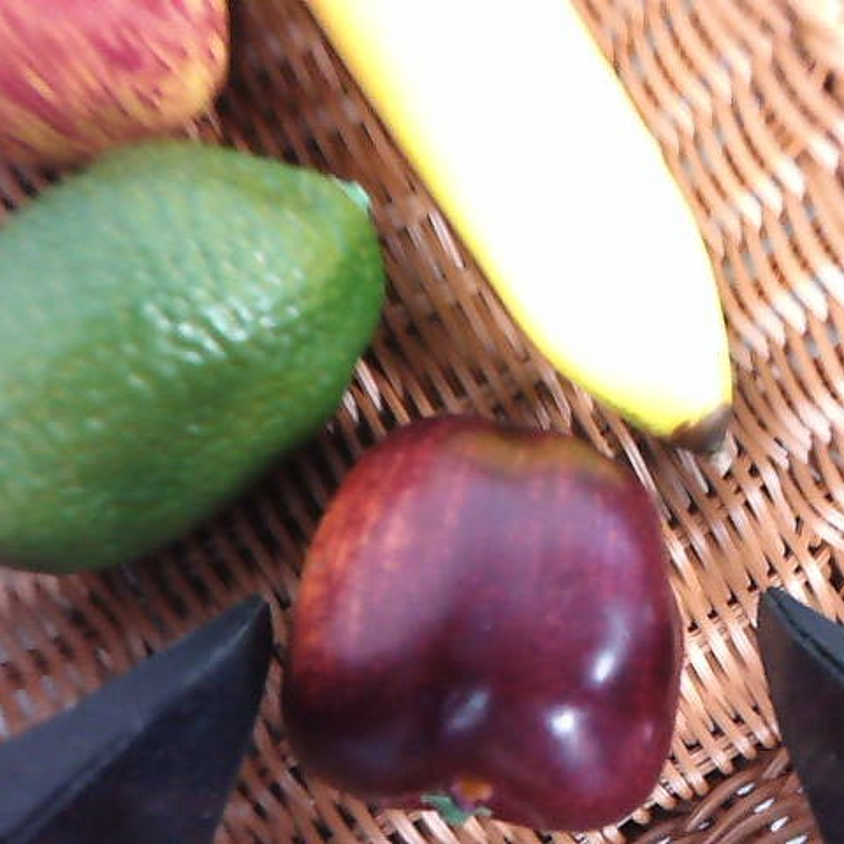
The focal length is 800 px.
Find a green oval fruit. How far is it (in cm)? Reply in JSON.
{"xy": [136, 352], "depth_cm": 11.3}
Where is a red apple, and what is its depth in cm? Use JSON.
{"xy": [65, 62], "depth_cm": 11.9}
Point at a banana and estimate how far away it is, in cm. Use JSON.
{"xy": [540, 211], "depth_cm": 13.2}
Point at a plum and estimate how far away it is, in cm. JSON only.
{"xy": [487, 625], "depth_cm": 10.8}
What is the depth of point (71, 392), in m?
0.112
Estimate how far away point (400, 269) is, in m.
0.173
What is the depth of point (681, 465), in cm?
17.1
